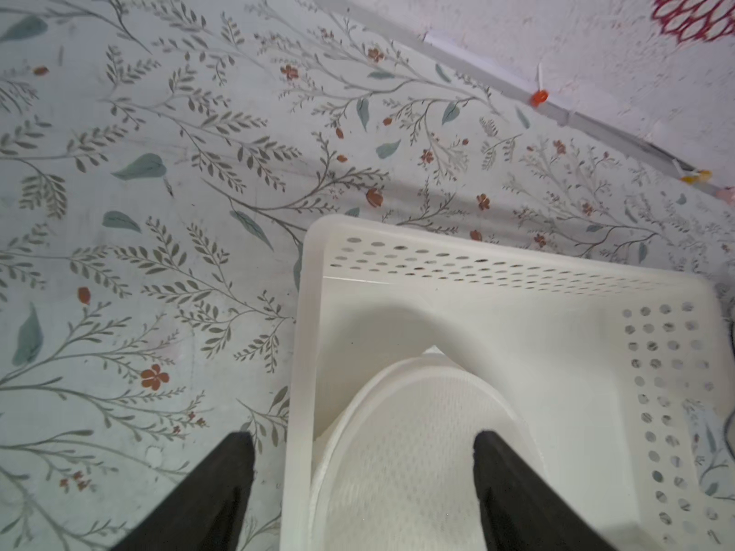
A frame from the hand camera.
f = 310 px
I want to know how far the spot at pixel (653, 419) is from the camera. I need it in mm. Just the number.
292
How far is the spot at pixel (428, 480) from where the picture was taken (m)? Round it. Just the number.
0.17
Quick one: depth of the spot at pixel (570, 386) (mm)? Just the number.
288
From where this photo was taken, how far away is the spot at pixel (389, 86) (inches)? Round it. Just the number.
12
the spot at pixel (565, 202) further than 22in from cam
No
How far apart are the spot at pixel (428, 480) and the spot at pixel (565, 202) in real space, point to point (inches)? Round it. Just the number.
12
